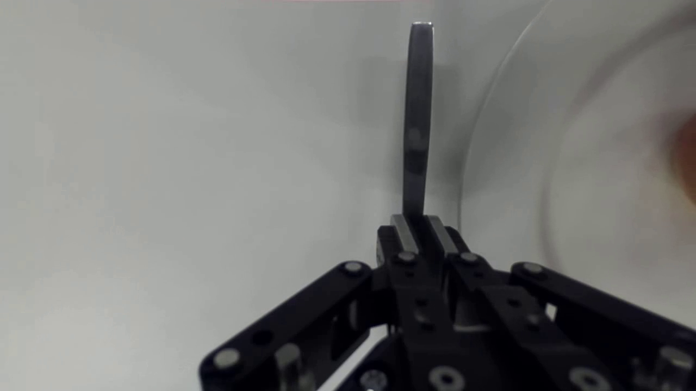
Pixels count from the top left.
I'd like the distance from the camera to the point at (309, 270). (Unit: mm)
The camera is 203 millimeters from the point at (309, 270).

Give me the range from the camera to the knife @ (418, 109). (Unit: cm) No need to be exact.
The depth is 16 centimeters.

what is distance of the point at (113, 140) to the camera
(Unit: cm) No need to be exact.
It's 20 centimeters away.

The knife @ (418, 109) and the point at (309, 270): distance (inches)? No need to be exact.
They're about 4 inches apart.

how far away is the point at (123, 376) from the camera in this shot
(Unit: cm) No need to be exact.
Close to 22 centimeters.

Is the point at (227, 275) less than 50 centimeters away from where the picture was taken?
Yes.

